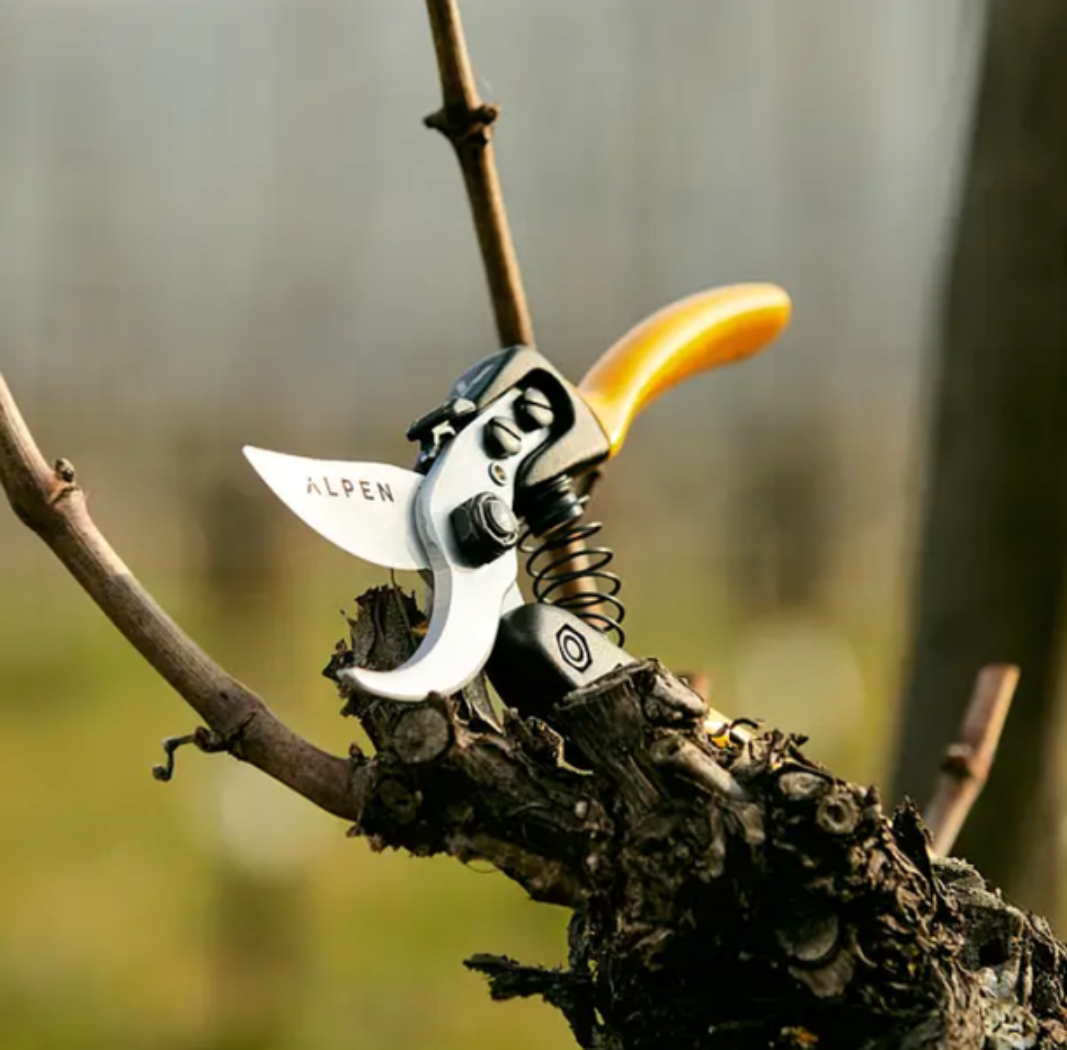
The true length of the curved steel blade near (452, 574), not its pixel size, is seven centimetres.
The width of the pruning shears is seven centimetres.
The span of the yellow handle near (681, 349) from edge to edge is two centimetres.
